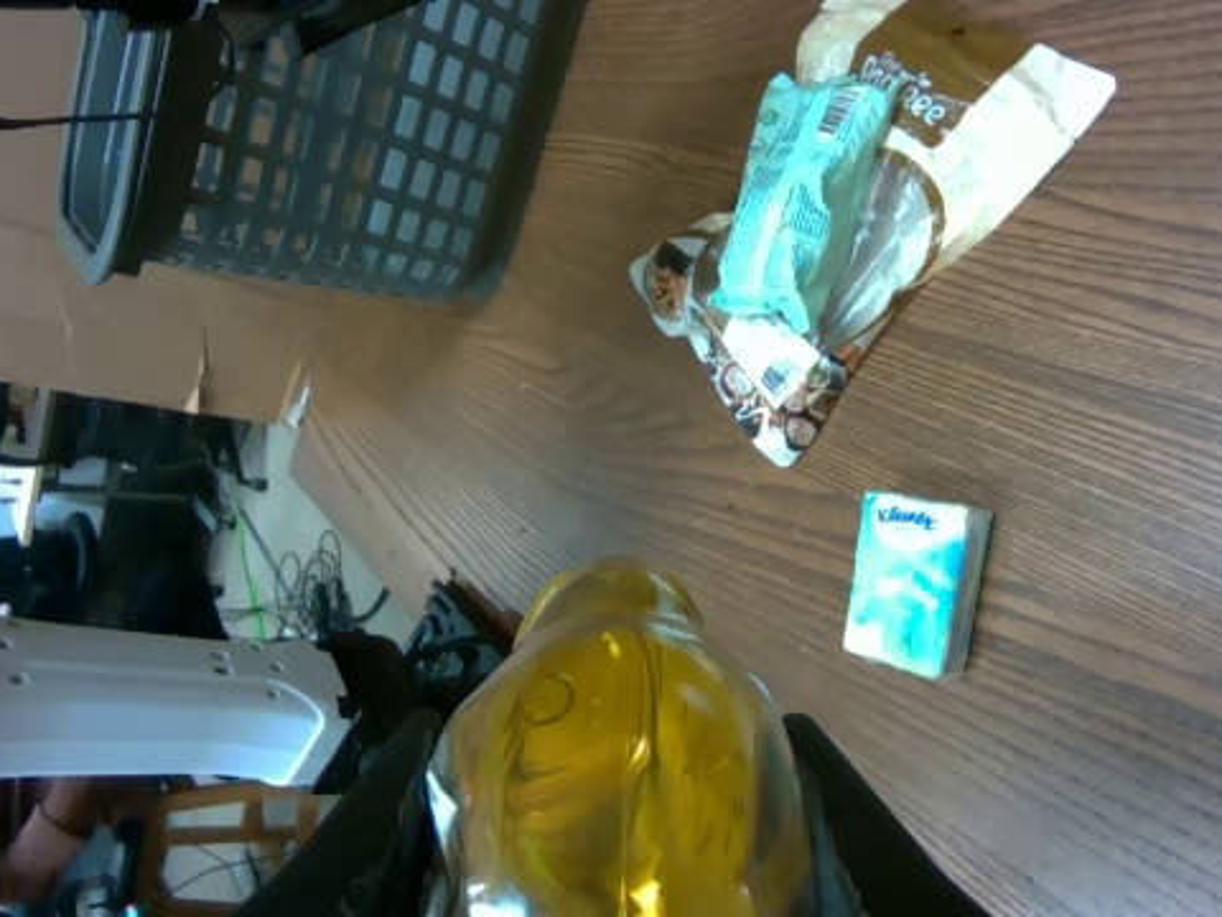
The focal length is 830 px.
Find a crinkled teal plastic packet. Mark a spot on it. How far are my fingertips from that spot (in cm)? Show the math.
Where the fingertips would meet: pixel (637, 757), depth ≈ 9.5 cm
Crinkled teal plastic packet: pixel (826, 123), depth ≈ 37.9 cm
Forward = object depth - fingertip depth = 37.9 - 9.5 = 28.4 cm
Right of the fingertips ≈ 8.6 cm
Down from the fingertips ≈ -18.7 cm
Distance = √(forward² + right² + down²) = √(28.4² + 8.6² + (-18.7)²) = 35.1 cm
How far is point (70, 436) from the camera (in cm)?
339.0
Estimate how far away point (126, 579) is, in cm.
356.8
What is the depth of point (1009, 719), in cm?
34.7
